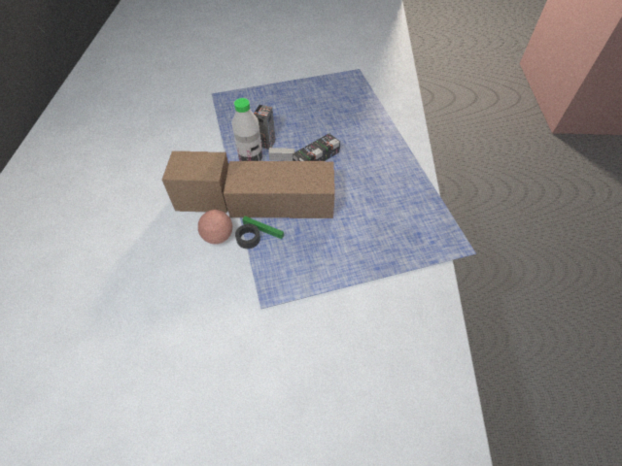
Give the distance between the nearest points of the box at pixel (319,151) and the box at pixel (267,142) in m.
0.073
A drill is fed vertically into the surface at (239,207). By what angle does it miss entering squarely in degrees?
90
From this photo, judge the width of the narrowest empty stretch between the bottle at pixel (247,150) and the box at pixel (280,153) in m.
0.014
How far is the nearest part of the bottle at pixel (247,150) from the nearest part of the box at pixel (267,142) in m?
0.022
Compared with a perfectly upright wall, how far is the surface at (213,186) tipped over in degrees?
0
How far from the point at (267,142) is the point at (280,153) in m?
0.050
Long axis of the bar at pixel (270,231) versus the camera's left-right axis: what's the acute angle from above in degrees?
26
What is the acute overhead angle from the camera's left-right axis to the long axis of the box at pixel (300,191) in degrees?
1
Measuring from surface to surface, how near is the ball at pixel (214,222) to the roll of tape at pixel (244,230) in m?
0.006
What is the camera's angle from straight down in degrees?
36
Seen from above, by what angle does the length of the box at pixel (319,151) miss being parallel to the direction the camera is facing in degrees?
51
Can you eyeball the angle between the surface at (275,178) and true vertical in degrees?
90
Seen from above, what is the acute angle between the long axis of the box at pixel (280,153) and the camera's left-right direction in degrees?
3
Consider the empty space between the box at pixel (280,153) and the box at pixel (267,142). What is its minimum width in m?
0.019
